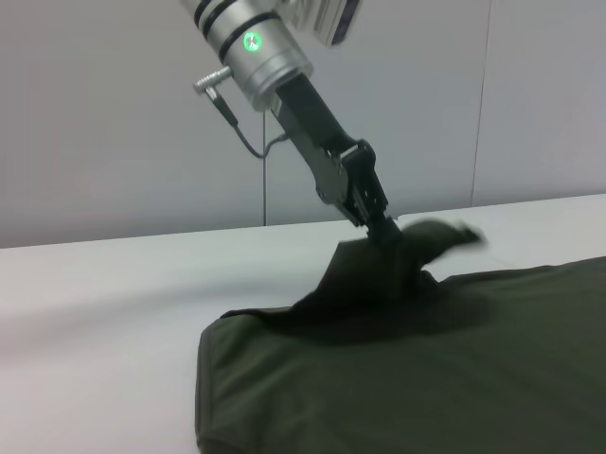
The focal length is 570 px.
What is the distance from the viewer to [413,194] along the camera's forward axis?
980mm

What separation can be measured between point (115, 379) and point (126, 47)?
0.502 meters

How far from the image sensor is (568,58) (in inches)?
39.95

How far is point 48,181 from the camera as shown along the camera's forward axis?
76.1 cm

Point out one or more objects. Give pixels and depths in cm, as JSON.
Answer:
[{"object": "shirt", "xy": [426, 379], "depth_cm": 40.6}, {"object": "grey wall", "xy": [115, 113], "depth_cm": 77.3}]

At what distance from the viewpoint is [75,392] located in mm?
392

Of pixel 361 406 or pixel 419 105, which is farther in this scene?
pixel 419 105

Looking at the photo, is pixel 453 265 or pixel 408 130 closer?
pixel 453 265

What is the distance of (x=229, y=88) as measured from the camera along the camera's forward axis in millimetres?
821

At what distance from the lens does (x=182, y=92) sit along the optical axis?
31.60 inches

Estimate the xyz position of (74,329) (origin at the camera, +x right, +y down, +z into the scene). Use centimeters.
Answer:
(-19.8, 8.6, 49.0)

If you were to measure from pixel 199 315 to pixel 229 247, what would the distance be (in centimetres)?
22.1

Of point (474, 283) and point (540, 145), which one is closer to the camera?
point (474, 283)

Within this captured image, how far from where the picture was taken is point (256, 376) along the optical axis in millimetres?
403

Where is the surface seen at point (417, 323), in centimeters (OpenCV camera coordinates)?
(9.4, 8.2, 49.7)

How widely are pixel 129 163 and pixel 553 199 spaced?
0.757 metres

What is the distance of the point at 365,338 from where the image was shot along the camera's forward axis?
46.4 centimetres

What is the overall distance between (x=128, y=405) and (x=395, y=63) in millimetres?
695
